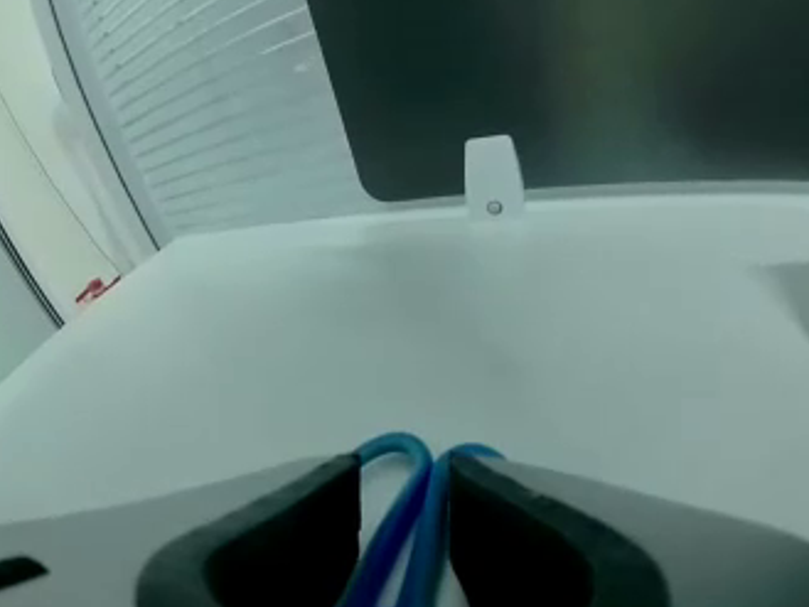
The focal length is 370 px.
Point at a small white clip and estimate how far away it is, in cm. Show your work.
Location: (490, 178)
Endpoints: (494, 136), (494, 215)
Apparent size = 215 - 136 = 79 px
Real size ≈ 5.5 cm
Distance = focal length · real size / apparent size = 370 · 5.5 / 79 = 25.8 cm
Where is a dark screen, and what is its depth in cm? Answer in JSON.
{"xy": [704, 1], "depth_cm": 14.9}
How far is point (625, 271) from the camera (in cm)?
17.8
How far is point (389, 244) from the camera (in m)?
0.268
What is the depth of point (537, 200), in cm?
26.0
